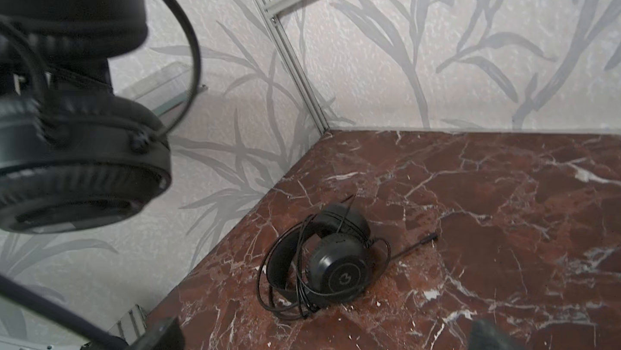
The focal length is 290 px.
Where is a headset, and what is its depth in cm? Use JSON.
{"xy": [338, 272], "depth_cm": 43.5}
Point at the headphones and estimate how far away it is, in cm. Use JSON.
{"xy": [51, 160], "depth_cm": 13.5}
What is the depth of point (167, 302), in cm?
67.8
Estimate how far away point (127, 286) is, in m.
0.72
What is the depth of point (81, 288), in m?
0.66
